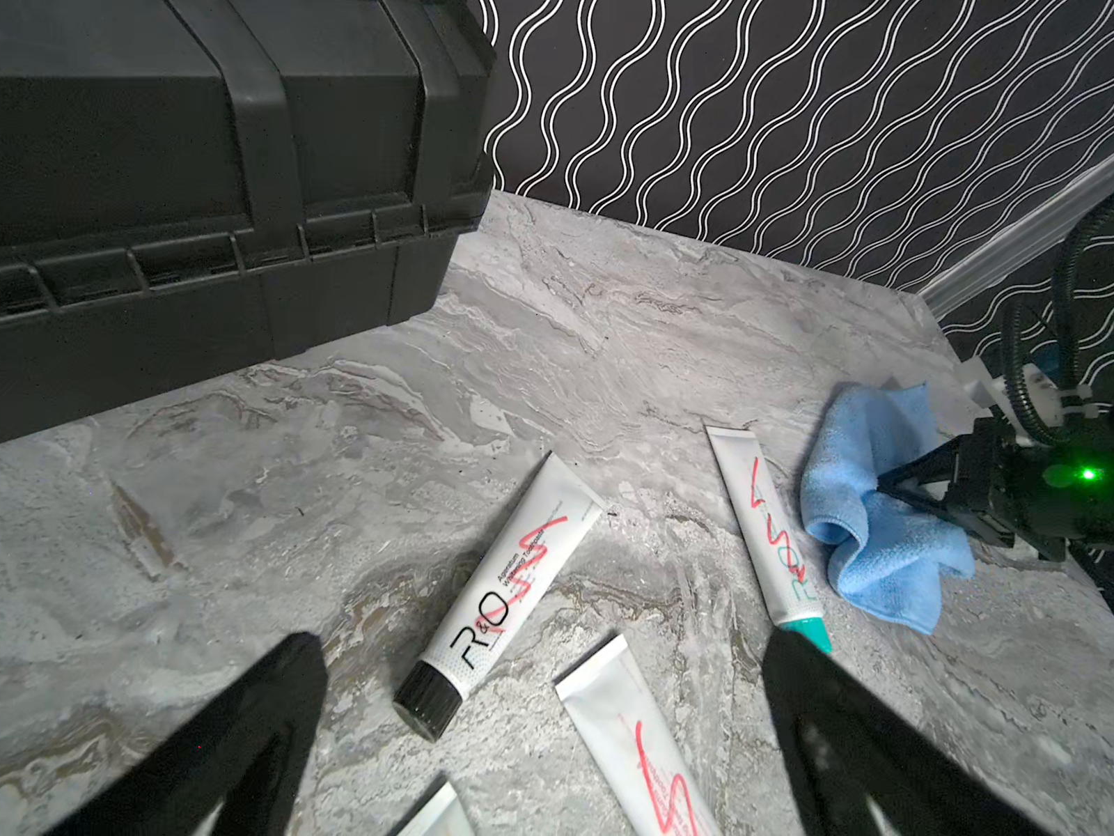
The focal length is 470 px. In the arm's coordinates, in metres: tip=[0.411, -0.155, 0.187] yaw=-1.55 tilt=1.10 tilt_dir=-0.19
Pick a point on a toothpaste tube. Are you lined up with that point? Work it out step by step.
Toothpaste tube: at (560, 509)
Going straight down, the gripper lands at: (428, 705)
Gap right in the image ≈ 0.069 m
Gap up in the image ≈ 0.100 m
Image right, in the arm's axes = (cos(yaw), sin(yaw)) = (cos(-1.55), sin(-1.55)) = (0.021, -1.000)
Image up, in the arm's axes = (-sin(yaw), cos(yaw)) = (1.000, 0.021)
Move = gap right * image right + gap up * image up = 0.069 * (0.021, -1.000) + 0.100 * (1.000, 0.021) = (0.101, -0.067) m
Target = tip + move = (0.411, -0.155) + (0.101, -0.067) = (0.512, -0.222) m
Length of the move = sqrt(0.101^2 + (-0.067)^2) = 0.121 m
Lined up (within 0.02 m)? 0.121 >= 0.02, so no
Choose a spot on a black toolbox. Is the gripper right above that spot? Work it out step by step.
Black toolbox: at (189, 187)
Going straight down, the gripper lands at: (428, 705)
Gap right in the image ≈ -0.120 m
Gap up in the image ≈ 0.138 m
Image right, in the arm's axes = (cos(yaw), sin(yaw)) = (cos(-1.55), sin(-1.55)) = (0.021, -1.000)
Image up, in the arm's axes = (-sin(yaw), cos(yaw)) = (1.000, 0.021)
Move = gap right * image right + gap up * image up = -0.120 * (0.021, -1.000) + 0.138 * (1.000, 0.021) = (0.135, 0.123) m
Target = tip + move = (0.411, -0.155) + (0.135, 0.123) = (0.546, -0.032) m
Length of the move = sqrt(0.135^2 + 0.123^2) = 0.183 m
Lined up (within 0.02 m)? 0.183 >= 0.02, so no
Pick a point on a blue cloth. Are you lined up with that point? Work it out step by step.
Blue cloth: at (894, 544)
Going straight down, the gripper lands at: (428, 705)
Gap right in the image ≈ 0.330 m
Gap up in the image ≈ 0.099 m
Image right, in the arm's axes = (cos(yaw), sin(yaw)) = (cos(-1.55), sin(-1.55)) = (0.021, -1.000)
Image up, in the arm's axes = (-sin(yaw), cos(yaw)) = (1.000, 0.021)
Move = gap right * image right + gap up * image up = 0.330 * (0.021, -1.000) + 0.099 * (1.000, 0.021) = (0.106, -0.328) m
Target = tip + move = (0.411, -0.155) + (0.106, -0.328) = (0.517, -0.483) m
Length of the move = sqrt(0.106^2 + (-0.328)^2) = 0.345 m
Lined up (within 0.02 m)? 0.345 >= 0.02, so no
